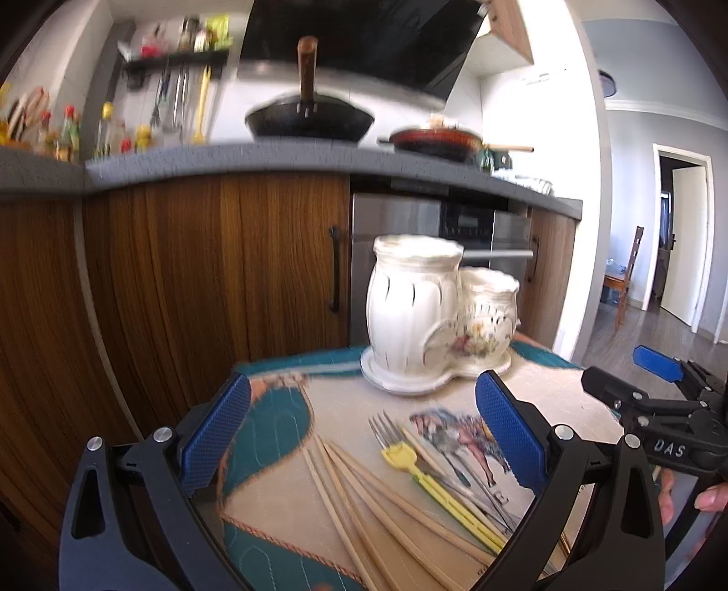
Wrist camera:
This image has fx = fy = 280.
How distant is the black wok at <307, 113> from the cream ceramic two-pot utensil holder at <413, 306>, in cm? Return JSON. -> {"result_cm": 54.1}
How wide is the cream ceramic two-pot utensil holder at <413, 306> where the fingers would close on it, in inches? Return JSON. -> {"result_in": 3.2}
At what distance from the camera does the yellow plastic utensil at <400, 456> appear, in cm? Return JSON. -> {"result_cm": 19.4}
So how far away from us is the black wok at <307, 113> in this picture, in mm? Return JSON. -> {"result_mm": 526}
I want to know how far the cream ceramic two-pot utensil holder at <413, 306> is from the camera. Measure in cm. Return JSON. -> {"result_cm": 23.2}
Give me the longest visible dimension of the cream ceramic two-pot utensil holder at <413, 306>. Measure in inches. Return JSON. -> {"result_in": 6.4}
